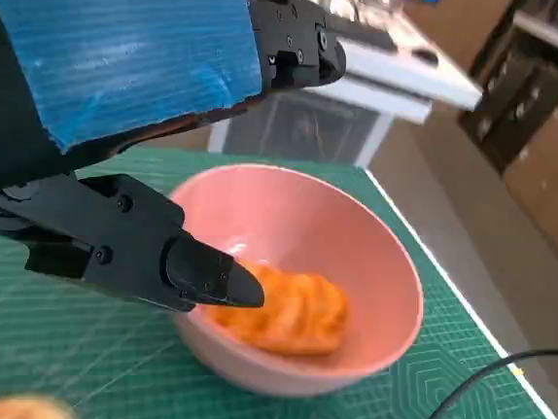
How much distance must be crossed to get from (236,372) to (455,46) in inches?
115.08

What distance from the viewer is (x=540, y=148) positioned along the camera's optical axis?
6.583 feet

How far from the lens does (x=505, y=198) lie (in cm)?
221.8

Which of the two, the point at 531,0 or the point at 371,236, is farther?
the point at 531,0

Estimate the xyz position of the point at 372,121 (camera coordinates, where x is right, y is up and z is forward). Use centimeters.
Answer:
(28.5, 27.0, 116.5)

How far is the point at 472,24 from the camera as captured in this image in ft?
8.169

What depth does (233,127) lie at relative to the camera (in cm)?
122.4

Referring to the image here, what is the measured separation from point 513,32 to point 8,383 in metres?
2.852

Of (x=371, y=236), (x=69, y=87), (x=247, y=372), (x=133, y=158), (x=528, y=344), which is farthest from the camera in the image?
(x=528, y=344)

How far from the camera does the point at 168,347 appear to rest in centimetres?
28.5

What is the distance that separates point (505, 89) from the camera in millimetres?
2281

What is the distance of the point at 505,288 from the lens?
1575mm

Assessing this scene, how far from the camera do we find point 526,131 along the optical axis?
2.110 metres

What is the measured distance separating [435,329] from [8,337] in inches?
14.23

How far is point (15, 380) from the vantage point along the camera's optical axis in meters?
0.236

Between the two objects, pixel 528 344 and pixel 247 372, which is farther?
pixel 528 344

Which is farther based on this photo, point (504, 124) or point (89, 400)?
point (504, 124)

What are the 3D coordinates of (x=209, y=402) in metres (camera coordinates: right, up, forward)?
(-0.048, -0.134, 0.263)

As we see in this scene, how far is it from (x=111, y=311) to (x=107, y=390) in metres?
0.062

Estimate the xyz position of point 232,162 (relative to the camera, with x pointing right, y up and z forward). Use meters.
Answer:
(-0.061, 0.061, 0.500)

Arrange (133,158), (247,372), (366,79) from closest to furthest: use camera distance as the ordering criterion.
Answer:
1. (247,372)
2. (133,158)
3. (366,79)

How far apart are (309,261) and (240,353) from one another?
0.160 metres

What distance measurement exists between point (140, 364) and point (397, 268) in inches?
7.88
